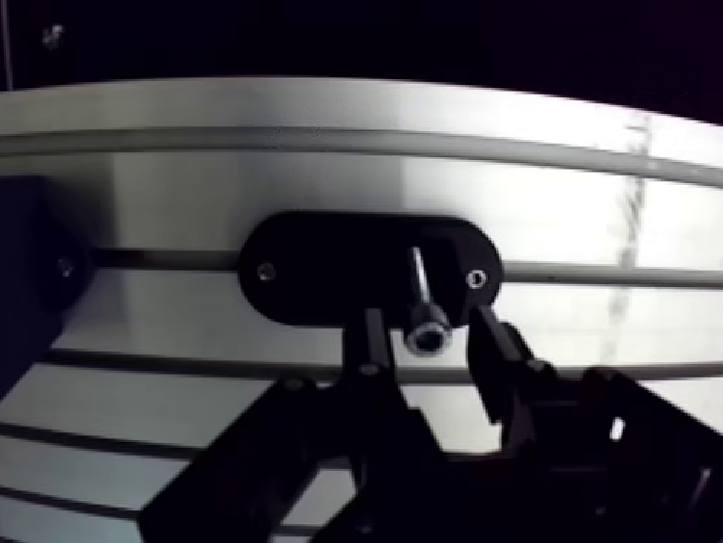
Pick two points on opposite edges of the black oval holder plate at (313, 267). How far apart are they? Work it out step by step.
Real span ≈ 10.3 cm
Edges: (238, 266), (501, 275)
Span in pixels = sqrt((501 - 238)^2 + (275 - 266)^2) = 263 px
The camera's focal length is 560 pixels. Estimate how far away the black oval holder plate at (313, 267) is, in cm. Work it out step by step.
Distance from the camera = focal length * real span / span in pixels = 560 * 10.3 / 263 = 21.9 cm
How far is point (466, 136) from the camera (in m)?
0.206
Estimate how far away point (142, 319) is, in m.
0.232
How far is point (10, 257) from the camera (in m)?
0.185
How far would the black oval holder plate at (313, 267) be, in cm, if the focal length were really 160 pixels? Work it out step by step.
Distance from the camera = focal length * real span / span in pixels = 160 * 10.3 / 263 = 6.3 cm
